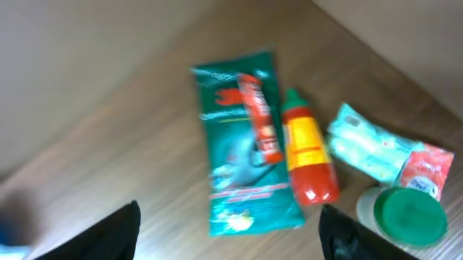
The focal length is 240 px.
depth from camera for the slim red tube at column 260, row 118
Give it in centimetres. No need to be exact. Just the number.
39
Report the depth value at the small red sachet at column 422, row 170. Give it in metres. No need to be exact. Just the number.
0.33
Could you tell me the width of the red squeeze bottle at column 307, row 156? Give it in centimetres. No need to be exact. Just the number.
6
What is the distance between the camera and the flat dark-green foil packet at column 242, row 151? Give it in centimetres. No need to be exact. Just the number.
39
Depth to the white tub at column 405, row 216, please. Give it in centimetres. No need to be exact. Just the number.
27
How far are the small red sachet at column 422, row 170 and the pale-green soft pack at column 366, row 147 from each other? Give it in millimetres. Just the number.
79
